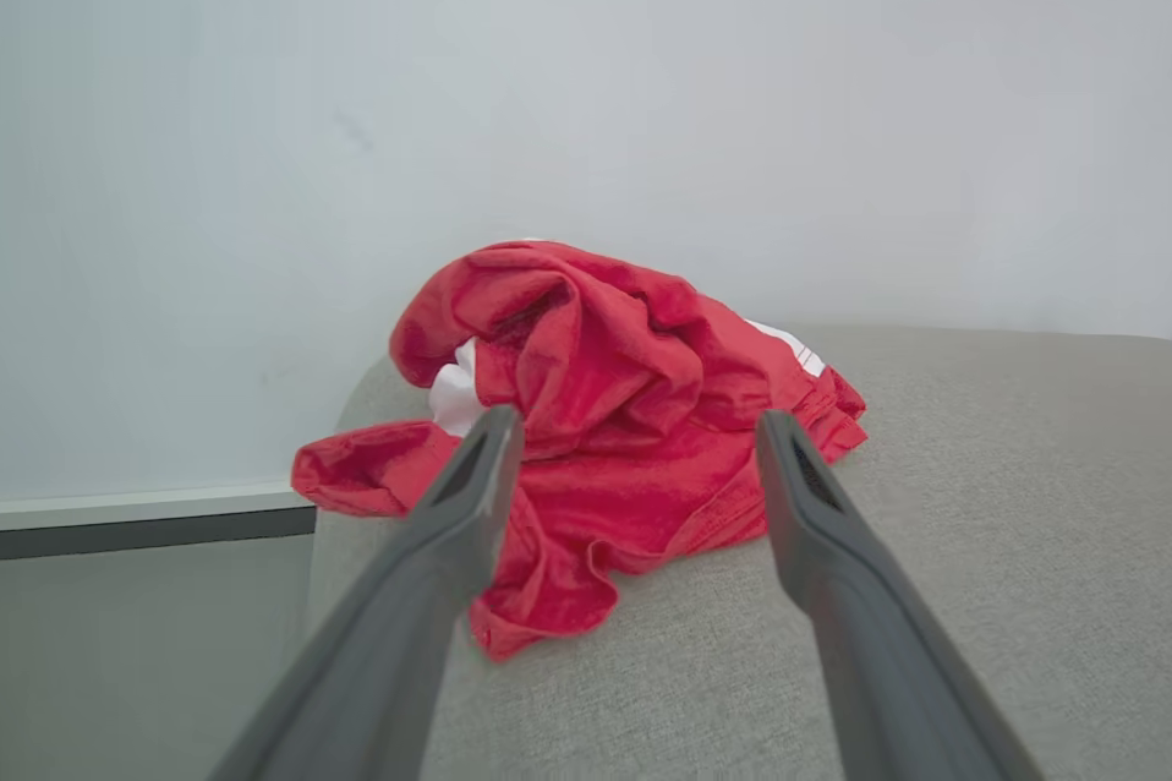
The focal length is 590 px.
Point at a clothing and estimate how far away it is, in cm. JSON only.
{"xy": [574, 336], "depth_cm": 21.9}
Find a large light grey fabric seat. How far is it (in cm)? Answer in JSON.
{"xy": [1155, 538], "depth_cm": 32.2}
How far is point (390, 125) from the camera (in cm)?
45.9
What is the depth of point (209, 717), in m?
0.475
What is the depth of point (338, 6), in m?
0.406
